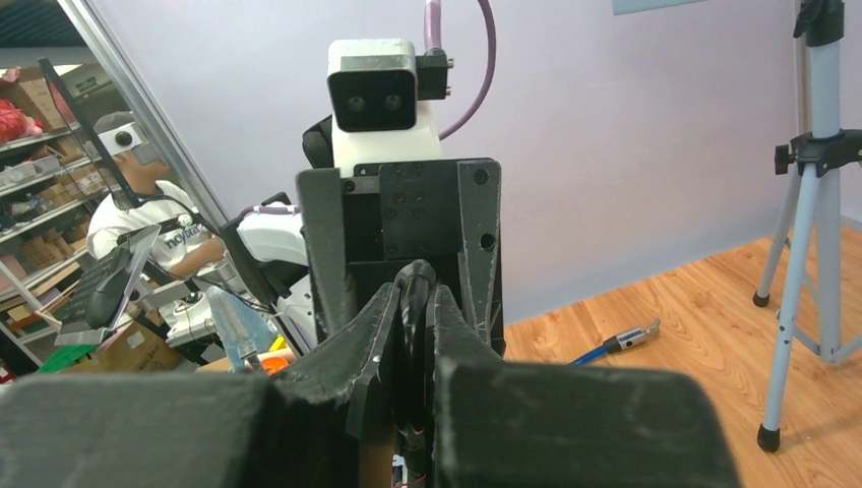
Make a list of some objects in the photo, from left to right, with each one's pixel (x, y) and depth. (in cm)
metal shelf: [36, 279]; 346.9 cm
cardboard box: [42, 254]; 364.3 cm
cardboard box: [70, 150]; 394.5 cm
cardboard box: [88, 181]; 399.3 cm
black keyboard: [120, 257]; 72.1 cm
cardboard box: [134, 349]; 281.0 cm
light blue tripod: [812, 195]; 40.8 cm

